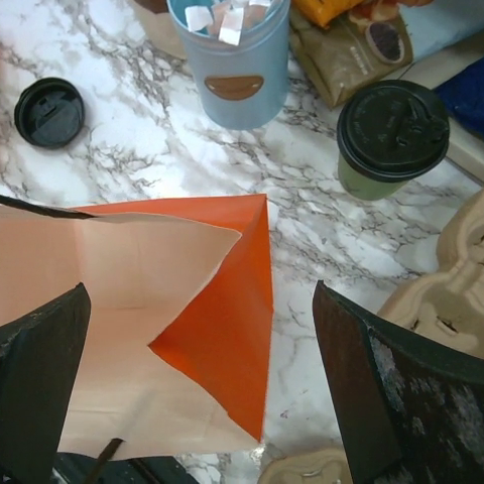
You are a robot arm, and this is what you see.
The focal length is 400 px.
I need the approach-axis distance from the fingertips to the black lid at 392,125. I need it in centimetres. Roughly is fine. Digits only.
20
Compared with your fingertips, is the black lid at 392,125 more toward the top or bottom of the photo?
top
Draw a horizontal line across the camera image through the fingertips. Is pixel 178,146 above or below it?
above
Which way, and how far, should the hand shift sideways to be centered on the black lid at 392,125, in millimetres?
153 to the right
